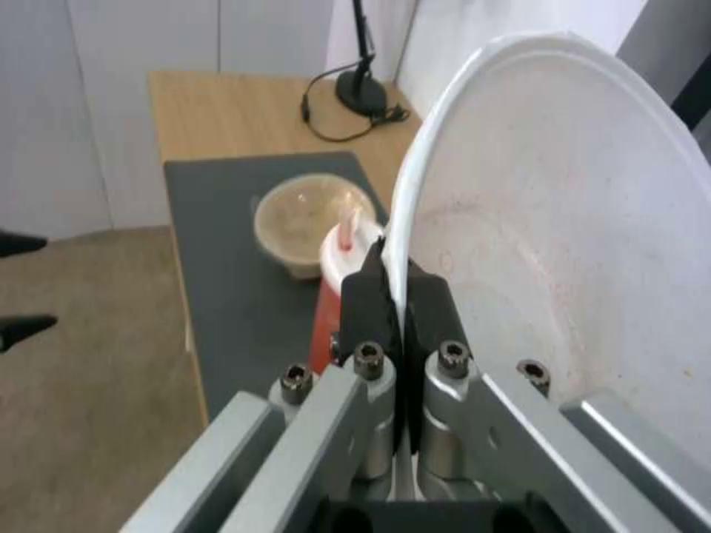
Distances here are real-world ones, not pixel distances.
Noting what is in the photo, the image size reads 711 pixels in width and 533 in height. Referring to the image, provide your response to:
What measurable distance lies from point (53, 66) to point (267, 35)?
0.631 metres

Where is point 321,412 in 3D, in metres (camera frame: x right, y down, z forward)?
(-0.007, 0.022, 0.071)

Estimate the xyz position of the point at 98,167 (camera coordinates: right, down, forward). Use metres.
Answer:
(-0.906, -0.262, 1.247)

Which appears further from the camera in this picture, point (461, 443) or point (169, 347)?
point (169, 347)

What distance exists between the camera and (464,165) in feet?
0.585

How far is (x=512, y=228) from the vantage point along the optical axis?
7.89 inches

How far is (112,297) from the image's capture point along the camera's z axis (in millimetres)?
1239

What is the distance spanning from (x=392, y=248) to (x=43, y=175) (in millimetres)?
1510

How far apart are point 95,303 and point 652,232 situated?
1.475m

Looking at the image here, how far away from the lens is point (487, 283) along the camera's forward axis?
0.641 feet

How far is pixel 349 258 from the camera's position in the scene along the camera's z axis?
1.222 feet

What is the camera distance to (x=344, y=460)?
0.075 metres

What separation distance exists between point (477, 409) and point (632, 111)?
15.9 centimetres

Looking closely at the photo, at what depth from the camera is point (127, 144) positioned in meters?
1.245

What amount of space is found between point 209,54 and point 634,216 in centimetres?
130.9

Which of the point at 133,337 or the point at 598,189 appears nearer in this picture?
the point at 598,189

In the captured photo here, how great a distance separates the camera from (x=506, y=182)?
0.191 metres

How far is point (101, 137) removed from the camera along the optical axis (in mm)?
1197

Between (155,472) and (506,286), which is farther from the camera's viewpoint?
(155,472)

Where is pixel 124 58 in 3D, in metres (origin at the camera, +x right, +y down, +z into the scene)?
(-0.719, -0.484, 1.099)

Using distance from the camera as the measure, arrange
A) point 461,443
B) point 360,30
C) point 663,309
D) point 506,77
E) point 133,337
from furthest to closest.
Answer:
1. point 133,337
2. point 360,30
3. point 663,309
4. point 506,77
5. point 461,443

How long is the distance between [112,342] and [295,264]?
98.4 centimetres

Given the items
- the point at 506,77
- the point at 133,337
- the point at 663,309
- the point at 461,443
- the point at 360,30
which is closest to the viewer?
the point at 461,443
